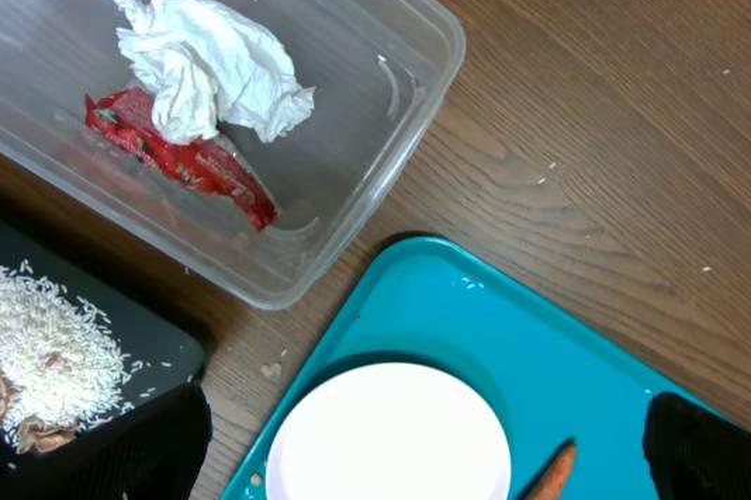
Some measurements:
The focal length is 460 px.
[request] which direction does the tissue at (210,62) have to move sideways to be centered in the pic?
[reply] right
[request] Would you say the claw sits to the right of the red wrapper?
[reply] Yes.
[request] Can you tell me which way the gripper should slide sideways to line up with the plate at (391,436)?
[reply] left
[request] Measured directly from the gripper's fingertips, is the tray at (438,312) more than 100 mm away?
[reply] Yes.
